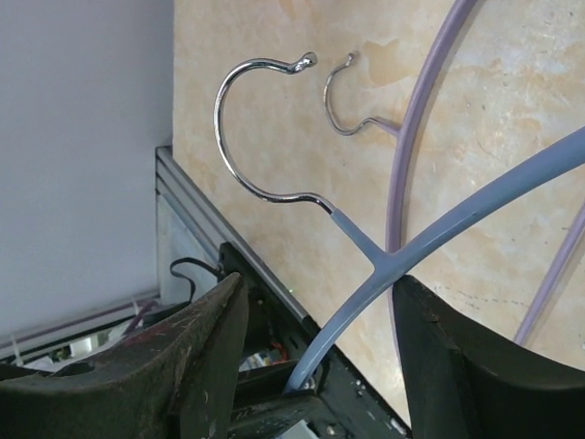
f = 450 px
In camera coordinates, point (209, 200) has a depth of 21.7 inches.
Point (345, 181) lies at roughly 13.3 inches from the camera.
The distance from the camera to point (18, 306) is 26.8 inches.
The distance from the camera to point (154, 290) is 32.0 inches.
